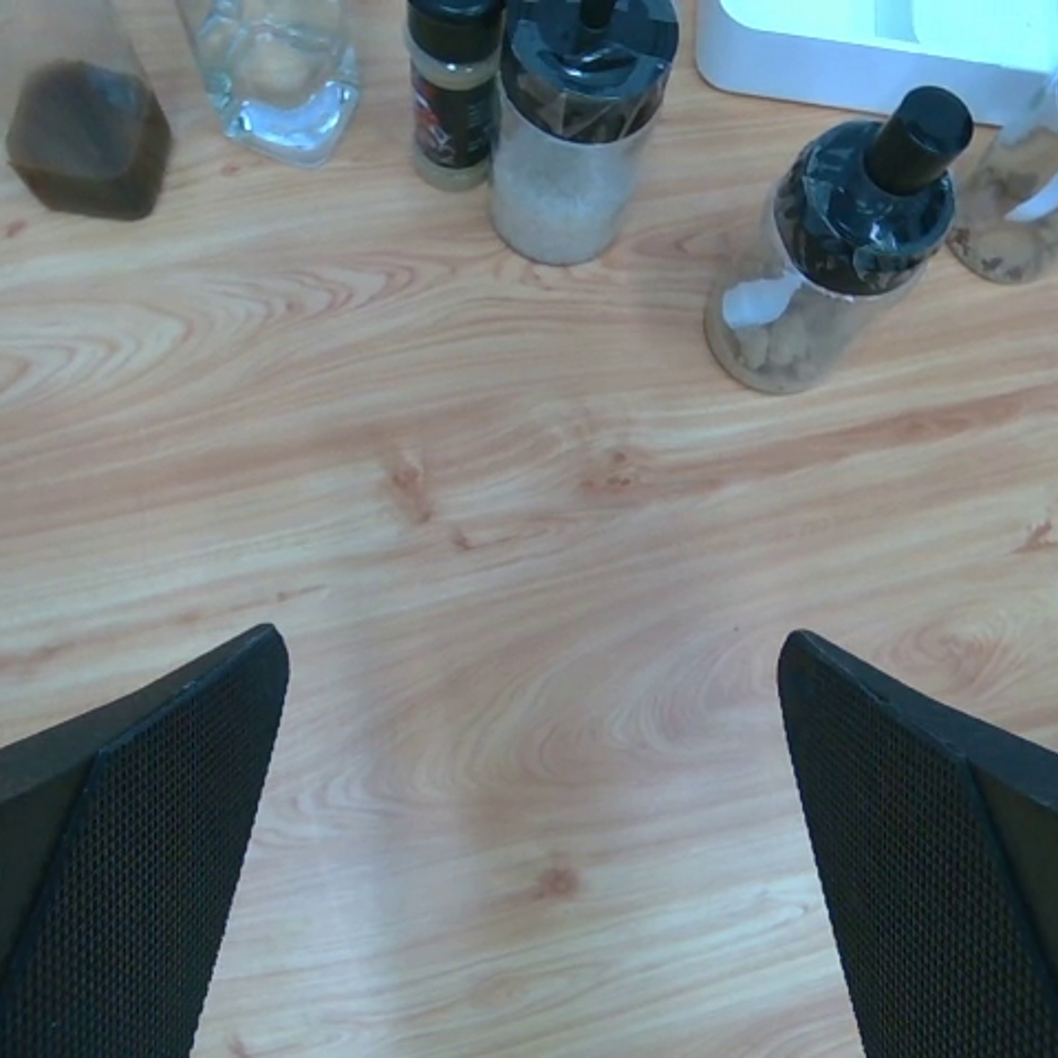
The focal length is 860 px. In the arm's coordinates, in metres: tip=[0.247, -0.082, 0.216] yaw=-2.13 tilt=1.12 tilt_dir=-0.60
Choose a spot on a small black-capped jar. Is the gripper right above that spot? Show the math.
Small black-capped jar: at (450, 34)
Where the gripper would land: (495, 717)
Error right in the picture: about -0.023 m
Error up in the picture: about 0.235 m
Picture right, in the arm's axes = (cos(yaw), sin(yaw)) = (cos(-2.13), sin(-2.13)) = (-0.531, -0.848)
Picture up, in the arm's axes = (-sin(yaw), cos(yaw)) = (0.848, -0.531)
Move = error right * picture right + error up * picture up = -0.023 * (-0.531, -0.848) + 0.235 * (0.848, -0.531) = (0.211, -0.105) m
Goal = tip + move = (0.247, -0.082) + (0.211, -0.105) = (0.458, -0.187) m
Length of the move = sqrt(0.211^2 + (-0.105)^2) = 0.236 m
Lined up (within 0.02 m)? 0.236 >= 0.02, so no
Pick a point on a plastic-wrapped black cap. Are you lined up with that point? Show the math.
Plastic-wrapped black cap: at (589, 65)
Where the gripper would land: (495, 717)
Error right in the picture: about 0.025 m
Error up in the picture: about 0.210 m
Picture right, in the arm's axes = (cos(yaw), sin(yaw)) = (cos(-2.13), sin(-2.13)) = (-0.531, -0.848)
Picture up, in the arm's axes = (-sin(yaw), cos(yaw)) = (0.848, -0.531)
Move = error right * picture right + error up * picture up = 0.025 * (-0.531, -0.848) + 0.210 * (0.848, -0.531) = (0.165, -0.133) m
Goal = tip + move = (0.247, -0.082) + (0.165, -0.133) = (0.412, -0.215) m
Length of the move = sqrt(0.165^2 + (-0.133)^2) = 0.212 m
Lined up (within 0.02 m)? 0.212 >= 0.02, so no
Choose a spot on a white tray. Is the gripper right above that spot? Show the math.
White tray: at (834, 54)
Where the gripper would land: (495, 717)
Error right in the picture: about 0.149 m
Error up in the picture: about 0.297 m
Picture right, in the arm's axes = (cos(yaw), sin(yaw)) = (cos(-2.13), sin(-2.13)) = (-0.531, -0.848)
Picture up, in the arm's axes = (-sin(yaw), cos(yaw)) = (0.848, -0.531)
Move = error right * picture right + error up * picture up = 0.149 * (-0.531, -0.848) + 0.297 * (0.848, -0.531) = (0.173, -0.284) m
Goal = tip + move = (0.247, -0.082) + (0.173, -0.284) = (0.420, -0.366) m
Length of the move = sqrt(0.173^2 + (-0.284)^2) = 0.333 m
Lined up (within 0.02 m)? 0.333 >= 0.02, so no
